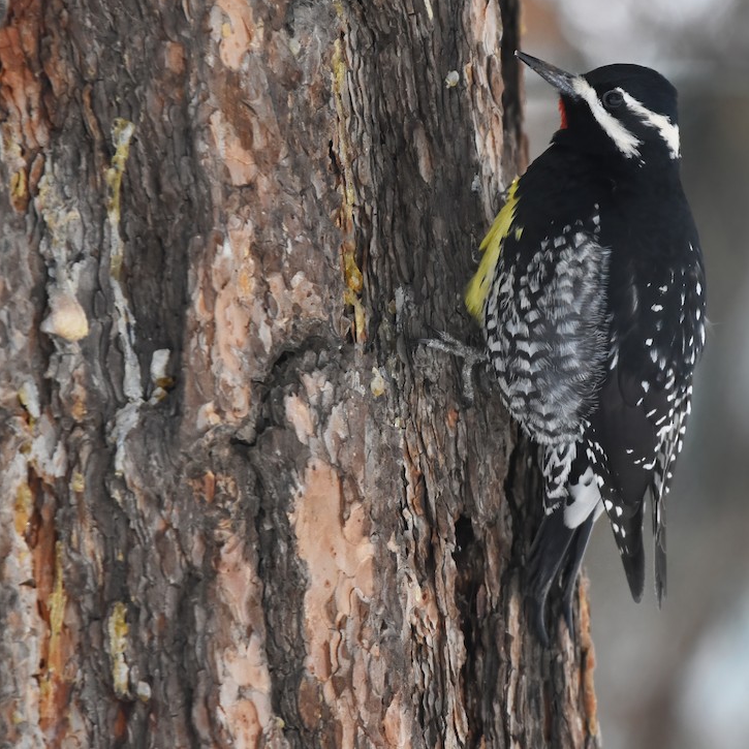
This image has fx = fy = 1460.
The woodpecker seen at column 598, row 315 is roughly eight centimetres across.
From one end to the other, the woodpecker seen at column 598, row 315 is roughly twenty centimetres.
